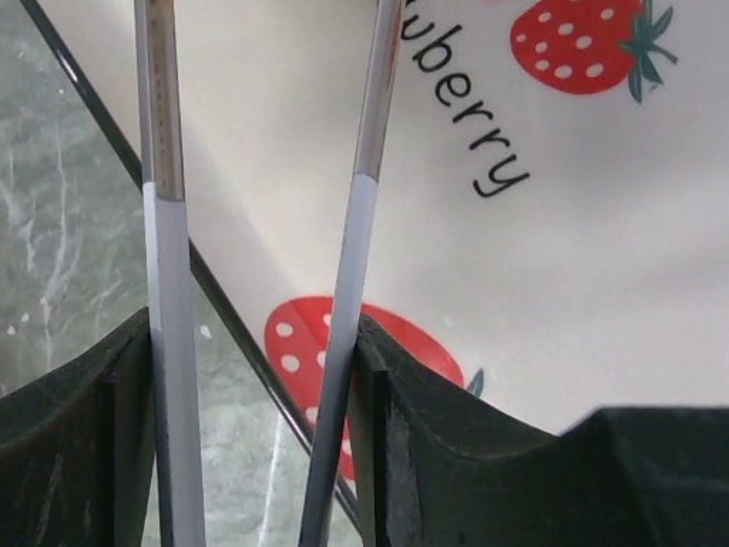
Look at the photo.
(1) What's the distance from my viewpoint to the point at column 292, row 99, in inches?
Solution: Close to 7.9 inches.
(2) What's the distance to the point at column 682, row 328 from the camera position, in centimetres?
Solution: That's 20.2 centimetres.
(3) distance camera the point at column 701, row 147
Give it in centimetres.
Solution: I'd say 18.7 centimetres.
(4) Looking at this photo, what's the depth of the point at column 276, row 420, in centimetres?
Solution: About 24.0 centimetres.
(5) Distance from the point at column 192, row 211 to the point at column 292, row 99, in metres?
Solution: 0.053 metres or so.
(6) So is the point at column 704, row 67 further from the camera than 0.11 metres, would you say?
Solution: Yep.
